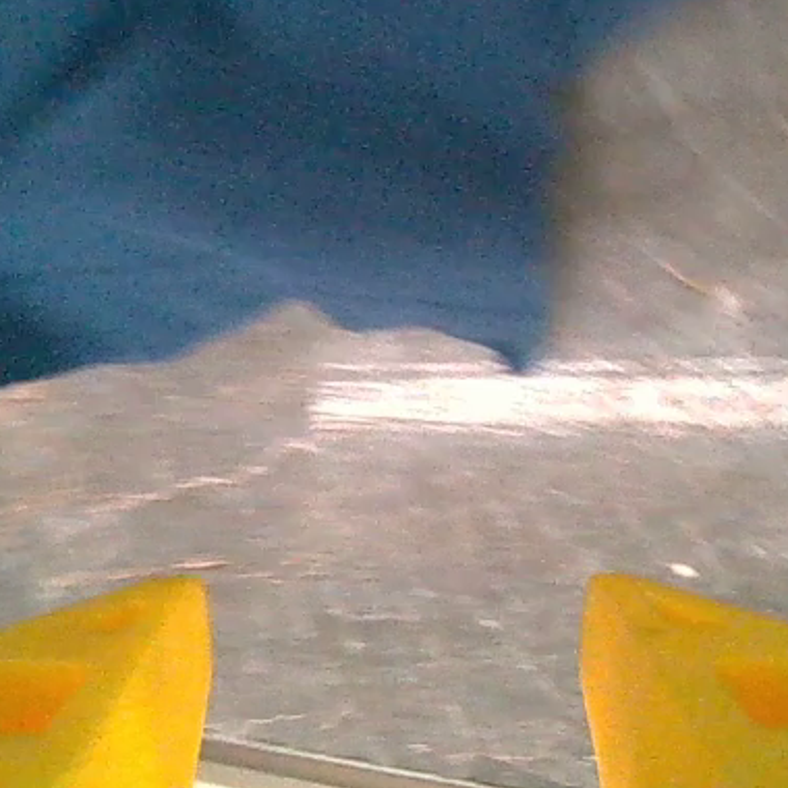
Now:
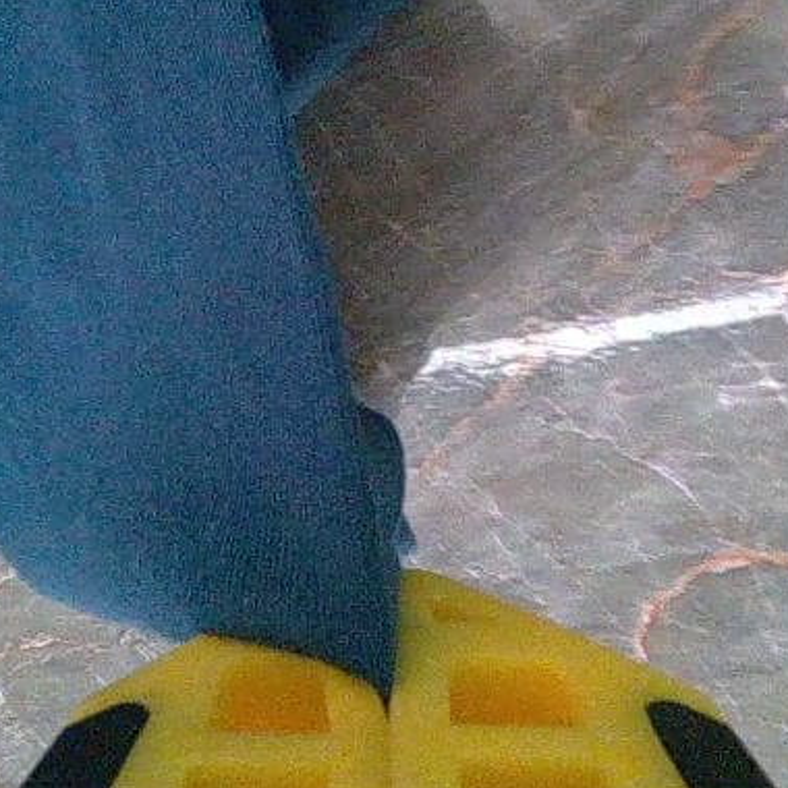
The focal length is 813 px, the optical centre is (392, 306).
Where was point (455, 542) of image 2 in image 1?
[749, 512]
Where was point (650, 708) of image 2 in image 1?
on the gripper
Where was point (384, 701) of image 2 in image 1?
on the gripper
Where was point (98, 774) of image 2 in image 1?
on the gripper
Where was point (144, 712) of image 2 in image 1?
on the gripper
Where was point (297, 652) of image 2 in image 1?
on the gripper
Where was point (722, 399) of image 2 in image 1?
out of view
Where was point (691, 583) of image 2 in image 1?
out of view
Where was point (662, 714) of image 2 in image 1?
on the gripper
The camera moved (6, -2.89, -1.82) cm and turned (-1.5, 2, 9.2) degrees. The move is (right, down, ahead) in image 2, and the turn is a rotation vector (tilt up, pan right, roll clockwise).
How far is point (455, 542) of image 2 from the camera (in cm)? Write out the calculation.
Match in image 1: (749, 512)
Lens distortion: small
With the camera's turn undone = (749, 512) rotated by (1.5, -2, -9.2) degrees = (740, 431)
Disparity in x = 740 − 455 = 285 px
Pixels from centre = 740 − 392 = 348 px
Depth = (focal length × move right − pixels from centre × move ahead) / disparity = (813 × 6 − 348 × (-1.82)) / 285 = (4878 − (-633.36)) / 285 = 5511.36 / 285 = 19.3 cm
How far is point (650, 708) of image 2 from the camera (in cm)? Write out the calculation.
Match in image 1: it moves with the camera, so can't triangulate
Depth by eye ≈ 6.2 cm
